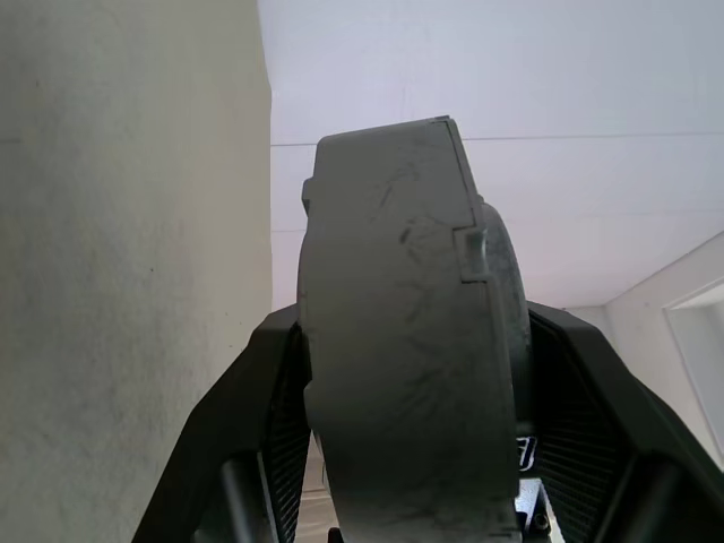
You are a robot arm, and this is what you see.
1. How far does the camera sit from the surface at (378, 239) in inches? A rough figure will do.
around 3 inches
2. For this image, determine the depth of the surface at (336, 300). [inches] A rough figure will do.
around 3 inches
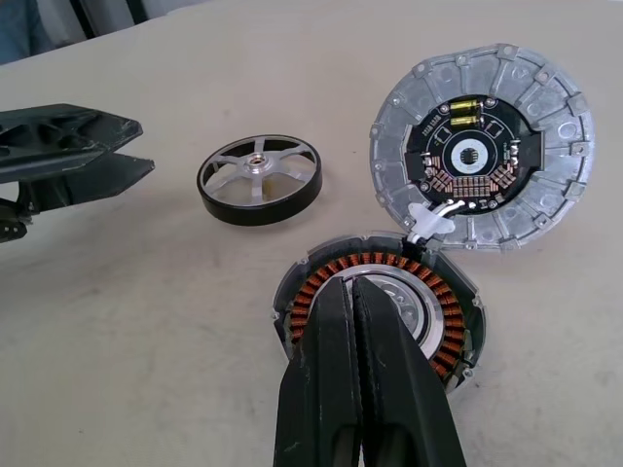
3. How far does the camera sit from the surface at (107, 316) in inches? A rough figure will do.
around 8 inches
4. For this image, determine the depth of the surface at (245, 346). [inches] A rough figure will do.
around 7 inches
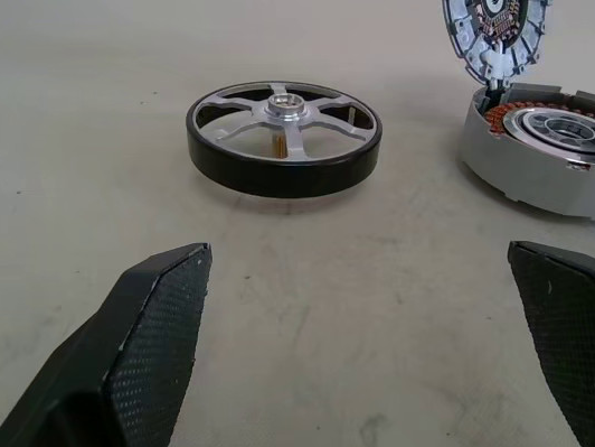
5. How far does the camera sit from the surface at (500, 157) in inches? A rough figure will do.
around 8 inches
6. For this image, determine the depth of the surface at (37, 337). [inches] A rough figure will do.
around 5 inches
